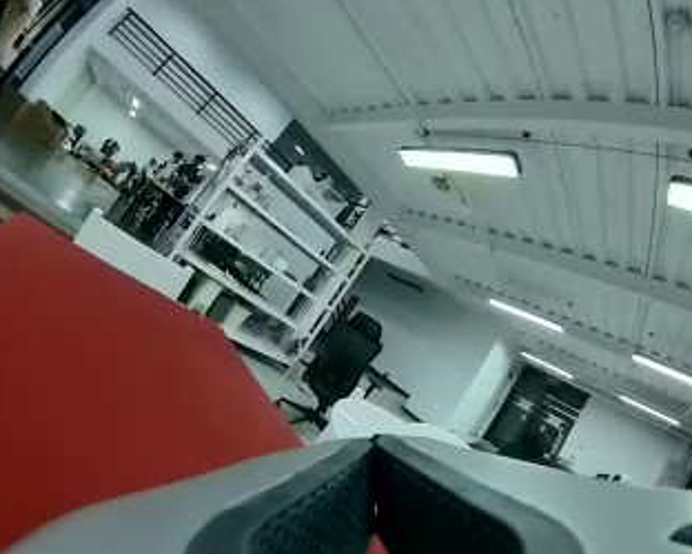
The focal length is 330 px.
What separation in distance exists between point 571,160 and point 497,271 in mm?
2789

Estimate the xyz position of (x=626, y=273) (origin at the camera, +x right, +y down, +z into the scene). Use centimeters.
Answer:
(278.9, -3.3, 272.2)

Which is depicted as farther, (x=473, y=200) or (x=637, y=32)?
(x=473, y=200)

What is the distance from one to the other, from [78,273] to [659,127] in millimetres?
2453

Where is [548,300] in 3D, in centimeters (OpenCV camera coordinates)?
(297.0, 34.5, 442.2)

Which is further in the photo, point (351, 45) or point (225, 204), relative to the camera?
point (225, 204)

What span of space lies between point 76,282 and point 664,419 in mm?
7110

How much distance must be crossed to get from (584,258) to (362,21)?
3.110 meters

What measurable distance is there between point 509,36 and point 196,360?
228.4cm

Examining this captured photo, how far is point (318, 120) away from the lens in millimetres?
3807

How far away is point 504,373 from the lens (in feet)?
17.616

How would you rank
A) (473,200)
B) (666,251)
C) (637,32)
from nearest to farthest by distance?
(637,32)
(666,251)
(473,200)

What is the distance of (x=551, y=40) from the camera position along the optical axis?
4.821 feet

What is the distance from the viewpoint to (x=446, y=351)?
17.382 feet

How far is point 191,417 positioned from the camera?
0.419 meters

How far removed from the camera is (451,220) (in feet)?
14.348

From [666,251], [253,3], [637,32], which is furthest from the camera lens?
[253,3]

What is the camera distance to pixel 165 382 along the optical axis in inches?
18.14

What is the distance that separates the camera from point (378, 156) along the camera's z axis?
4056 mm

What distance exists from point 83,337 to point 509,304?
5.360m

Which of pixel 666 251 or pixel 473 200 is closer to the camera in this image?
pixel 666 251

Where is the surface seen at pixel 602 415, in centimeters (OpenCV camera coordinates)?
(442.0, 243.5, 466.8)

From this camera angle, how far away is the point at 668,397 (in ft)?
13.163
